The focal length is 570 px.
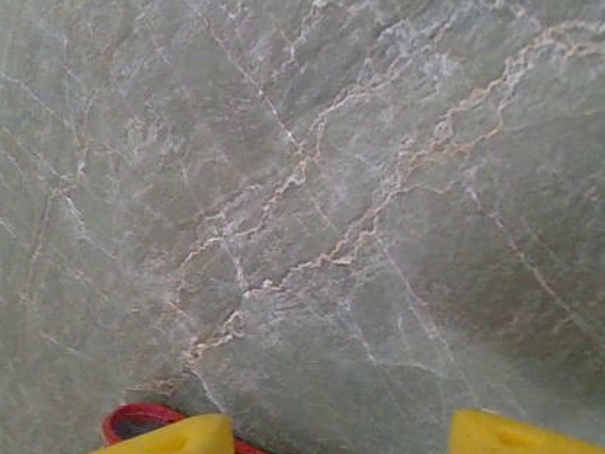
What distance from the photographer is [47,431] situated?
211 millimetres

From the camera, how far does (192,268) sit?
0.476ft

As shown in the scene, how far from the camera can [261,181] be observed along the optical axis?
4.94 inches

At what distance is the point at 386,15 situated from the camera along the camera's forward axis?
10.0cm

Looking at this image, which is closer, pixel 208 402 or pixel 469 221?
pixel 469 221

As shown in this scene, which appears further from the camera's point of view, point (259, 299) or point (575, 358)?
point (259, 299)

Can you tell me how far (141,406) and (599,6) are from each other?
14.9 centimetres

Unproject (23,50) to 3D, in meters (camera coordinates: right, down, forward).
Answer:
(-0.078, -0.049, 0.162)

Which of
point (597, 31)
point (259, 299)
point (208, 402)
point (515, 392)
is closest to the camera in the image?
point (597, 31)

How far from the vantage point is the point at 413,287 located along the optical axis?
11.0 centimetres

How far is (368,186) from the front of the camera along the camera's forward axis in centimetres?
11.1

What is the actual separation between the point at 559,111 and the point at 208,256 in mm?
87

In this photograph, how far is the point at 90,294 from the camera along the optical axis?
0.567 feet

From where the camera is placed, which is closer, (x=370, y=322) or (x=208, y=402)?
(x=370, y=322)

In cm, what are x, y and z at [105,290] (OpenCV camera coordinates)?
(-5.7, 1.8, 16.9)

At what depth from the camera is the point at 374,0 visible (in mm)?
101

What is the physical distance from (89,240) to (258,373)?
6.5 cm

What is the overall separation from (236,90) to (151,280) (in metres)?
0.06

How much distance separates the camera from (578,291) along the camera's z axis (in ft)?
0.30

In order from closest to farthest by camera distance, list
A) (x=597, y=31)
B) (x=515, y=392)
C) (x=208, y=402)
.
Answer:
(x=597, y=31)
(x=515, y=392)
(x=208, y=402)

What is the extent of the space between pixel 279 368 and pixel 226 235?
0.03 metres

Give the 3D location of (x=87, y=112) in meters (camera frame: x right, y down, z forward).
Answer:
(-0.056, -0.030, 0.153)
